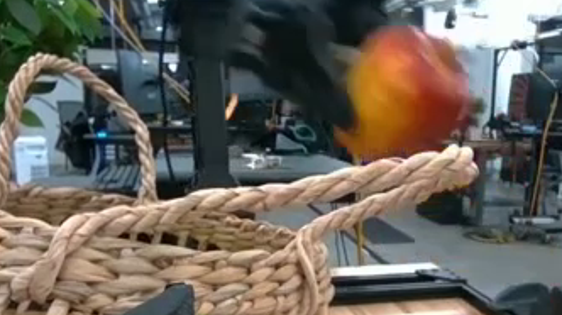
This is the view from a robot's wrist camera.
[request] What's the camera's distance to the basket near <46, 293>?
[reply] Looks like 194 mm.
[request] Which of the surface at <100, 229> and the surface at <366, 22> is at the front, depth-wise?
[reply] The nearer one is the surface at <100, 229>.
[request] In terms of distance to the camera, which is greater: the surface at <537, 11> or the surface at <359, 26>?
[reply] The surface at <537, 11>, I'd say.
[request] So how far away from us is the surface at <286, 178> in this picture?
[reply] The camera is 1051 mm from the surface at <286, 178>.
[request] Give the depth of the surface at <148, 215> relative to the camera.
[reply] Estimated at 210 mm.
